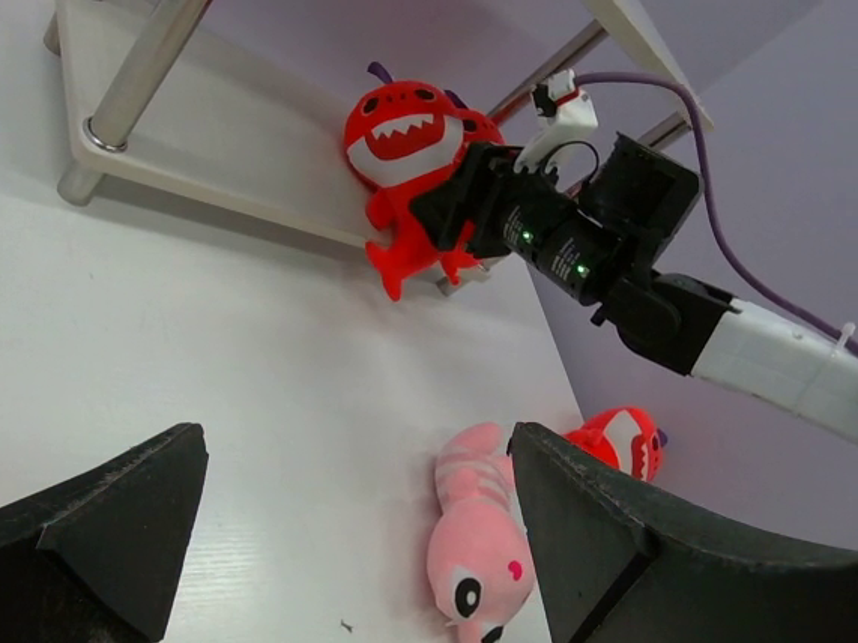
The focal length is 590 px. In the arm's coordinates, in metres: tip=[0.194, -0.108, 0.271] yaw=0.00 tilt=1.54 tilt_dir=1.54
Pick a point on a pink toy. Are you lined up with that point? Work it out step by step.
Pink toy: pixel (483, 577)
Where the gripper would land if lowered vertically: (42, 624)
Offset right in the image ~ 0.288 m
Offset up in the image ~ 0.064 m
Image right, in the arm's axes = (cos(yaw), sin(yaw)) = (cos(0.00), sin(0.00)) = (1.000, 0.000)
Image up, in the arm's axes = (-sin(yaw), cos(yaw)) = (0.000, 1.000)
Move = offset right * image right + offset up * image up = 0.288 * (1.000, 0.000) + 0.064 * (0.000, 1.000) = (0.288, 0.064) m
Goal = tip + move = (0.194, -0.108) + (0.288, 0.064) = (0.482, -0.044) m
Distance to move = sqrt(0.288**2 + 0.064**2) = 0.295 m
Lined up (within 0.02 m)? 0.295 >= 0.02, so no
